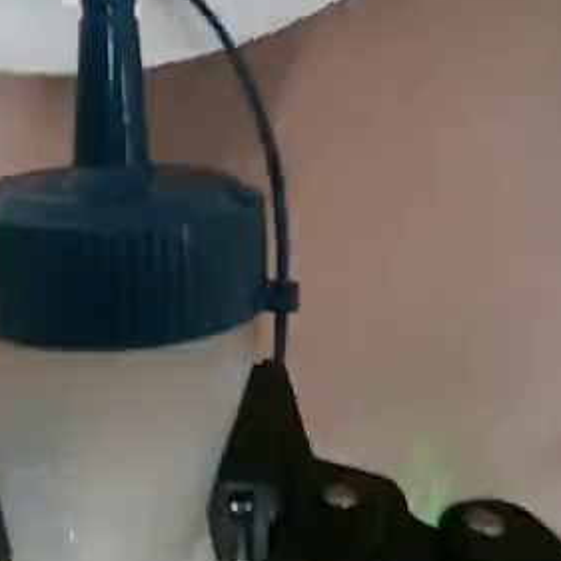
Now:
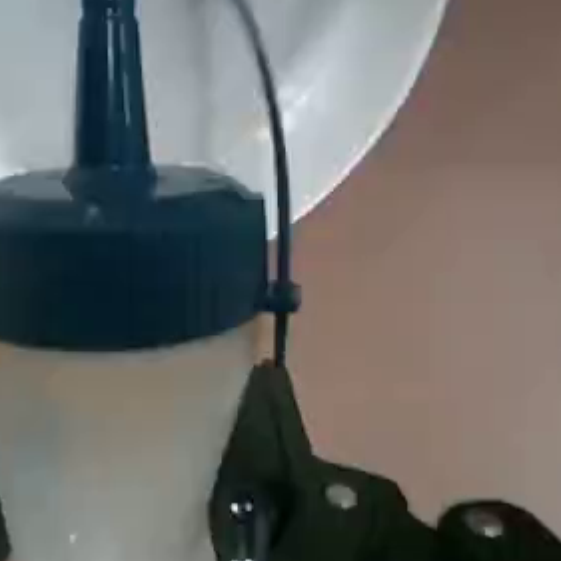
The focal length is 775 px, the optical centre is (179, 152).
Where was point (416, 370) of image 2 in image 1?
[487, 194]
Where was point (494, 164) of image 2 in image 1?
out of view
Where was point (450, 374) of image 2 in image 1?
[524, 202]
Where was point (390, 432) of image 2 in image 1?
[445, 264]
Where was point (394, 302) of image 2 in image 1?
[479, 107]
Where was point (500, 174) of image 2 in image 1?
out of view
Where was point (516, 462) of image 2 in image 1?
out of view
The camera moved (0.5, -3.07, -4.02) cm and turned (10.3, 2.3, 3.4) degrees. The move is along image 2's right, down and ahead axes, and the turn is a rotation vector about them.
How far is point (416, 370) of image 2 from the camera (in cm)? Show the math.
In image 1: (487, 194)
Lens distortion: small
With the camera's turn undone = (487, 194) rotated by (-10.3, -2.3, -3.4) degrees = (464, 317)
Parallax in y = 317 - 370 = -53 px
Pixels from centre = 317 - 152 = 165 px
Depth = (focal length * move down - pixels from centre * move ahead) / parallax = (775 * (-3.07) - 165 * (-4.02)) / (-53) = (-2379.25 - (-663.3)) / (-53) = -1715.95 / (-53) = 32.4 cm
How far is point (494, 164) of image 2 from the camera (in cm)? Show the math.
In image 1: out of view, so can't triangulate
Depth ≈ 24.6 cm
